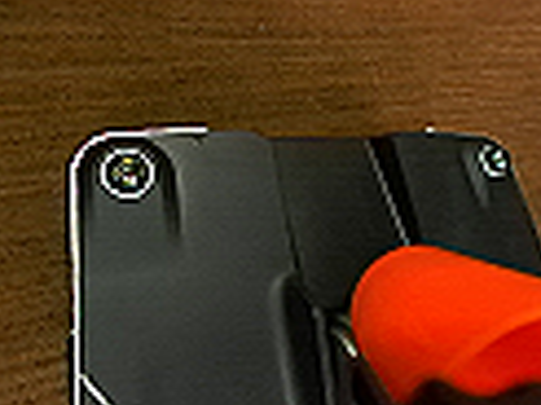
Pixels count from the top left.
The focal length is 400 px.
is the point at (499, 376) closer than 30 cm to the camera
yes
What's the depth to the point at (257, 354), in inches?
16.5 in
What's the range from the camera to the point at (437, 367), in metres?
0.133 m
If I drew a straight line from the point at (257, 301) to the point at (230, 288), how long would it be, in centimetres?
3.2 cm
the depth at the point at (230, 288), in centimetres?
43.8 cm
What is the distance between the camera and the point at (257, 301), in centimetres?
43.8 cm
